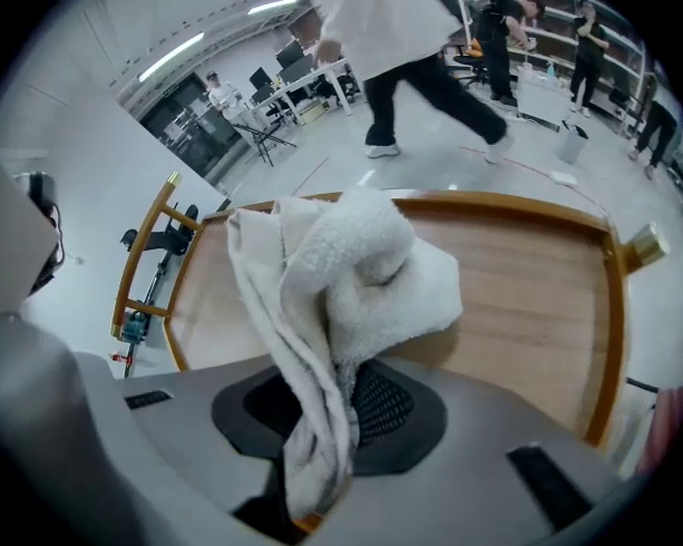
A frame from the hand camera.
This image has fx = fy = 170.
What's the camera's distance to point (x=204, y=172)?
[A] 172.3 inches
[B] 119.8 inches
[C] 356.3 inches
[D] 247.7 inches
[B] 119.8 inches
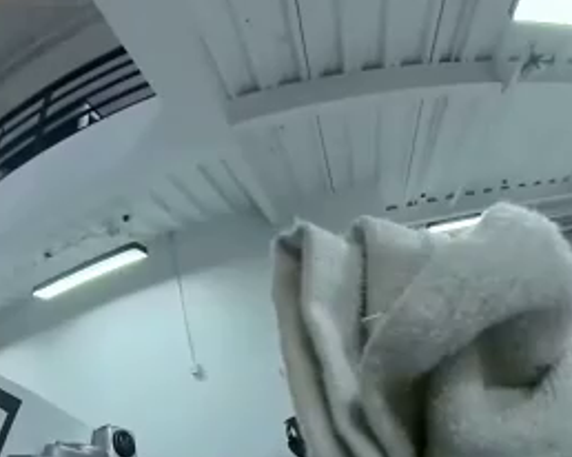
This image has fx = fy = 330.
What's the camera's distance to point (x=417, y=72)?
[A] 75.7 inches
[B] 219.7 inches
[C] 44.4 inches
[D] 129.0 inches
[A] 75.7 inches
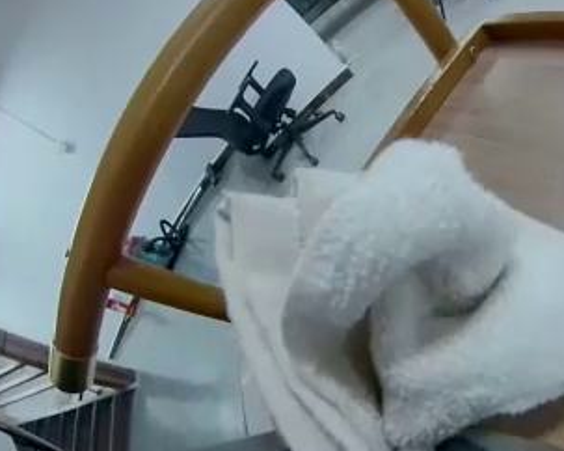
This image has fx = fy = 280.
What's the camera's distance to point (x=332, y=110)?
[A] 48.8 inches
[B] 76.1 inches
[B] 76.1 inches
